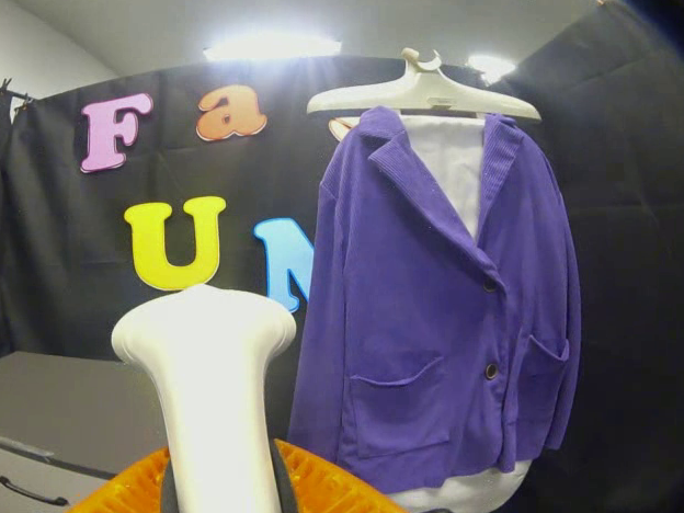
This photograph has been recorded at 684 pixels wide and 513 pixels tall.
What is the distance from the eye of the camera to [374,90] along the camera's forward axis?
506 mm

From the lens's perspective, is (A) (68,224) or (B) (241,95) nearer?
(A) (68,224)

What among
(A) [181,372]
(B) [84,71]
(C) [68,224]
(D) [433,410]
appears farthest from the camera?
(B) [84,71]

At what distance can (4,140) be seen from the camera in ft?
2.640

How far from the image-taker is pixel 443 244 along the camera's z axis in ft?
1.445

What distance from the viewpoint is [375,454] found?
0.396m

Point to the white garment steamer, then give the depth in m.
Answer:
[208,408], 0.109 m

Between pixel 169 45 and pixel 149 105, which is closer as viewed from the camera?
pixel 149 105

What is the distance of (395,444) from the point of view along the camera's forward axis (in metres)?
0.399

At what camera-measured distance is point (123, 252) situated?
0.934 meters

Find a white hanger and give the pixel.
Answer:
(422,92)

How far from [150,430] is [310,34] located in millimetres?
3291

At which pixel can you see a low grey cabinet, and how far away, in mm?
[33, 421], 259 mm

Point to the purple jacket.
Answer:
(439, 309)

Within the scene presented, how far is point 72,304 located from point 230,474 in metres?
1.058

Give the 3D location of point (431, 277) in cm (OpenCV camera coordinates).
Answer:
(11.3, 2.8, 44.1)

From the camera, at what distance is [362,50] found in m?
2.767

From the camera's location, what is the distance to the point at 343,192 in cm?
46.2

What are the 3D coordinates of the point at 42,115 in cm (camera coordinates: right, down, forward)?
(-98.7, -63.6, 85.4)

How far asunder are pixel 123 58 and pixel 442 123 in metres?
3.134

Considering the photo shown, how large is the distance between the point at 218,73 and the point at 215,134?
11.77 inches
